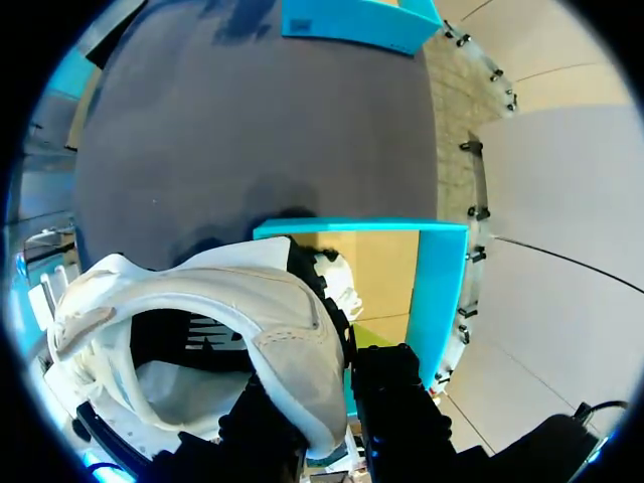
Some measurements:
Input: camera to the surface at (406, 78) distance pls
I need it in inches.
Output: 13.3 inches
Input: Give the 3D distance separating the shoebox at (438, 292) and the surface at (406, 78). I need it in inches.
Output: 17.9 inches
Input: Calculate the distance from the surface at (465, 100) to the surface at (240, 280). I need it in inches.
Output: 75.4 inches
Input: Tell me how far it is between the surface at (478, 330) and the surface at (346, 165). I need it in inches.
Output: 71.6 inches
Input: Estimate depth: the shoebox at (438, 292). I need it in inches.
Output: 14.0 inches
